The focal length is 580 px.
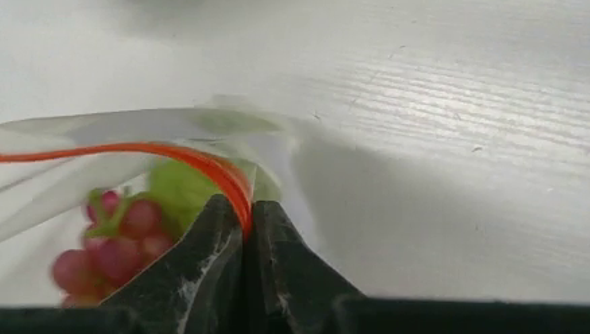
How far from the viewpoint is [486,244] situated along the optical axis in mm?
351

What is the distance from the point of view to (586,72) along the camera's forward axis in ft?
1.08

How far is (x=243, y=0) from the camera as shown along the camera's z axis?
0.44 meters

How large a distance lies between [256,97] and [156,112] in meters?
0.09

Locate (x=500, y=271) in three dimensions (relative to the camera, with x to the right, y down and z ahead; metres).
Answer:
(0.118, 0.060, 0.347)

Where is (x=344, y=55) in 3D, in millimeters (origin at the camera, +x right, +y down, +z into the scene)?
(33, -76, 398)

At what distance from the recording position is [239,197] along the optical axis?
136 mm

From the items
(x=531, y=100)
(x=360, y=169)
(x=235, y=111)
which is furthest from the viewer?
(x=235, y=111)

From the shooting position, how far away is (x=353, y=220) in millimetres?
392

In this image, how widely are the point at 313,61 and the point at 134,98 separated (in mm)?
171

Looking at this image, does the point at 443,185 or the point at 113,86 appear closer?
the point at 443,185

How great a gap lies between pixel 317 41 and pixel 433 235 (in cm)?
15.3

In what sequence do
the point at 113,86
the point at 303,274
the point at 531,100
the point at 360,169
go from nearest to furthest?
the point at 303,274 → the point at 531,100 → the point at 360,169 → the point at 113,86

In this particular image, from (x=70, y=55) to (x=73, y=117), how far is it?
7.3cm

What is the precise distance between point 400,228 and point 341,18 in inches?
5.80

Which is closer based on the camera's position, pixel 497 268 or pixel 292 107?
pixel 497 268

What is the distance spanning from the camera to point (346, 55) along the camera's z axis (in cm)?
39.8

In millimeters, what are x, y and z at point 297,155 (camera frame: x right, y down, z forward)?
(1, -8, 413)

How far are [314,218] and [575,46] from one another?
0.19 metres

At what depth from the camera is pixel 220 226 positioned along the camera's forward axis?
0.12m

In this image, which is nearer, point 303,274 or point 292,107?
point 303,274

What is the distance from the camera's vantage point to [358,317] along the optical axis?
3.9cm

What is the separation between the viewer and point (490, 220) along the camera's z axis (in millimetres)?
351
